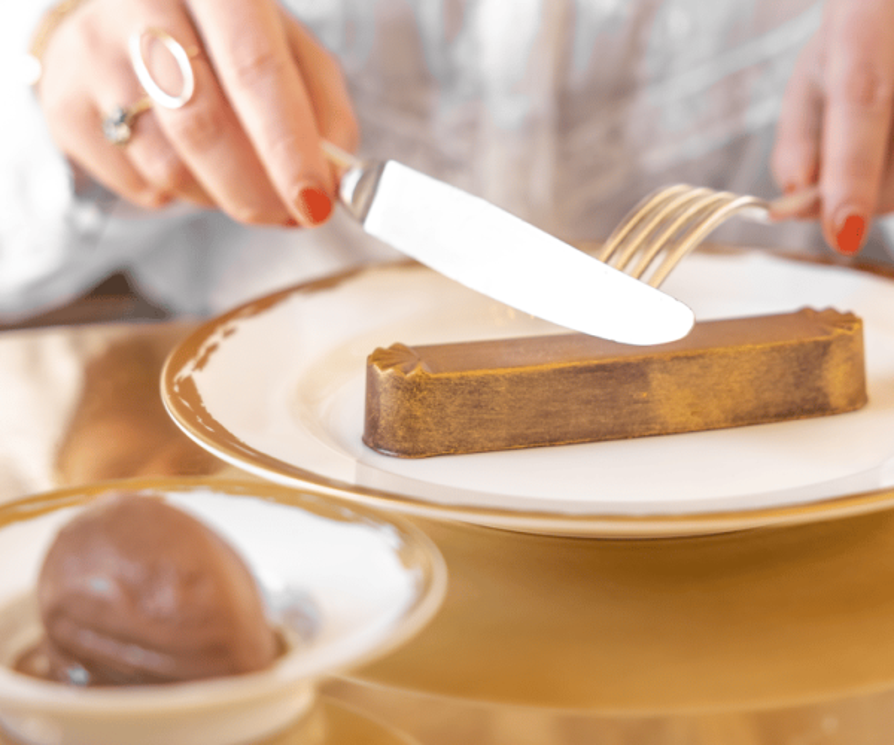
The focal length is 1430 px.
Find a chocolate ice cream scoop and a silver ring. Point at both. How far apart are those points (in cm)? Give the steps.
Chocolate ice cream scoop: at (148, 599), depth ≈ 24.8 cm
Silver ring: at (148, 76), depth ≈ 42.7 cm
Difference across the image ≈ 13.2 cm
Depth difference = 42.7 − 24.8 = 17.9 cm
Straight-line distance = √(difference across the image² + depth difference²) = √(13.2² + 17.9²) = 22.2 cm
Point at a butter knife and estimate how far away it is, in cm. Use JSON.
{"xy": [502, 255], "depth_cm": 35.7}
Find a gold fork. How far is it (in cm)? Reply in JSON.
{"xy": [686, 225], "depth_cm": 37.8}
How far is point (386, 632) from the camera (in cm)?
24.5
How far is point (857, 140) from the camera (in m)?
0.449
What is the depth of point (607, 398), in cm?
34.0
